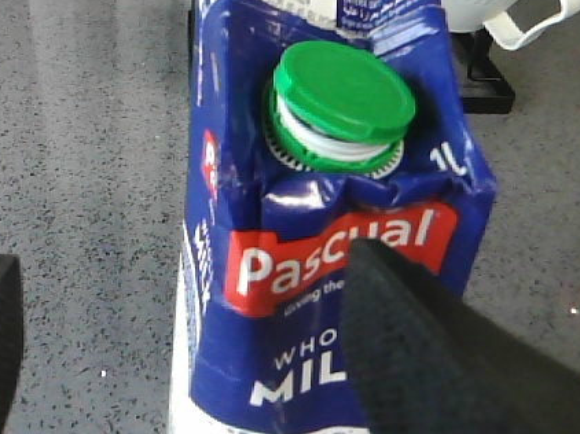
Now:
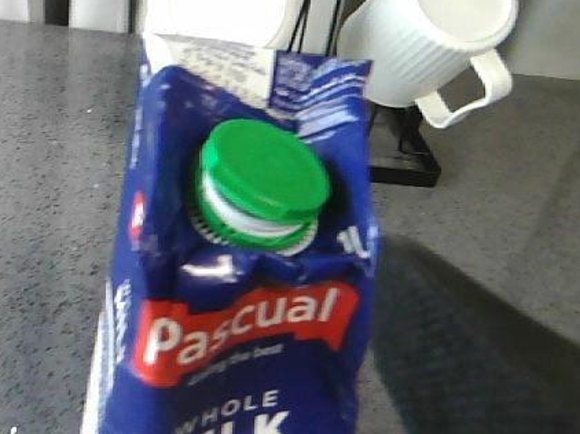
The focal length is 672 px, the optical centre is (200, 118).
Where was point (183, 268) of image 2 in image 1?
[267, 197]
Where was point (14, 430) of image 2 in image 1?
[104, 373]
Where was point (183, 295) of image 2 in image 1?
[270, 225]
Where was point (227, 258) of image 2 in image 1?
[312, 184]
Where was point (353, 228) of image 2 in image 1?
[446, 145]
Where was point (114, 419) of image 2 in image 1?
[209, 353]
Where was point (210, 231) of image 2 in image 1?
[291, 158]
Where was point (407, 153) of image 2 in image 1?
[477, 80]
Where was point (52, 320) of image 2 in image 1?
[129, 268]
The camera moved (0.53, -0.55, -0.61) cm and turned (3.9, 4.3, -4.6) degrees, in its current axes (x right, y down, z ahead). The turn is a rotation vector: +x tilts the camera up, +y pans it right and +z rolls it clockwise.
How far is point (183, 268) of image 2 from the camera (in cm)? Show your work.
Match in image 1: (267, 197)
Lens distortion: small
With the camera's turn undone = (267, 197) rotated by (-3.9, -4.3, 4.6) degrees = (208, 246)
Parallax in x = 208 - 183 = 25 px
Pixels from centre = 208 - 200 = 8 px
Depth = (focal length × move right - pixels from centre × move ahead) / parallax = (672 × 0.53 - 8 × (-0.61)) / 25 = (356.16 - (-4.88)) / 25 = 361.04 / 25 = 14.4 cm
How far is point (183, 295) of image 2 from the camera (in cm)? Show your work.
Match in image 1: (270, 225)
Lens distortion: small
With the camera's turn undone = (270, 225) rotated by (-3.9, -4.3, 4.6) degrees = (209, 275)
Parallax in x = 209 - 183 = 26 px
Pixels from centre = 209 - 200 = 9 px
Depth = (focal length × move right - pixels from centre × move ahead) / parallax = (672 × 0.53 - 9 × (-0.61)) / 26 = (356.16 - (-5.49)) / 26 = 361.65 / 26 = 13.9 cm
